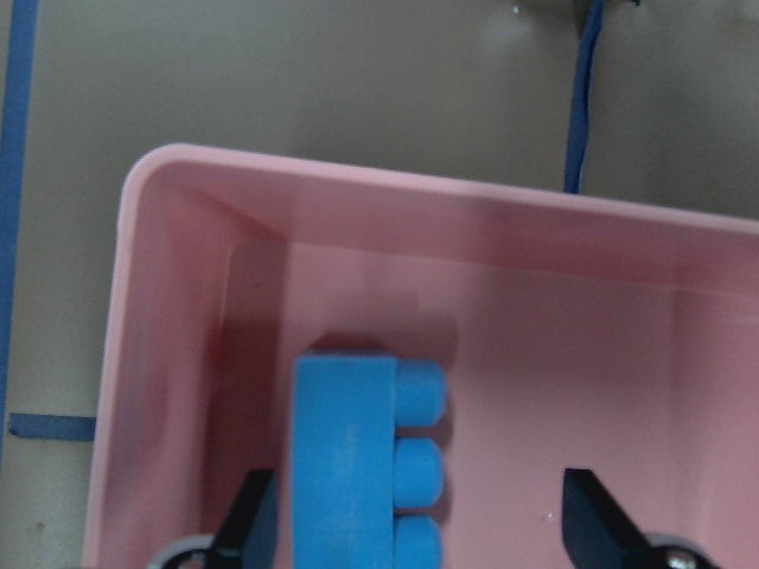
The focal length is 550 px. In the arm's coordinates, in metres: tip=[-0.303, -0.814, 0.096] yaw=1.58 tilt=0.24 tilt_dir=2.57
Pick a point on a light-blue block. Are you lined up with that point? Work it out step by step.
Light-blue block: pixel (357, 473)
Going straight down, the gripper lands at: (398, 447)
Offset right in the picture ≈ -0.016 m
Offset up in the picture ≈ -0.009 m
Picture right, in the arm's axes = (cos(yaw), sin(yaw)) = (cos(1.58), sin(1.58)) = (-0.009, 1.000)
Picture up, in the arm's axes = (-sin(yaw), cos(yaw)) = (-1.000, -0.009)
Move = offset right * picture right + offset up * picture up = -0.016 * (-0.009, 1.000) + (-0.009) * (-1.000, -0.009) = (0.009, -0.016) m
Goal = tip + move = (-0.303, -0.814) + (0.009, -0.016) = (-0.294, -0.830) m
Distance to move = sqrt(0.009^2 + (-0.016)^2) = 0.018 m
Lined up (within 0.02 m)? 0.018 < 0.02, so yes
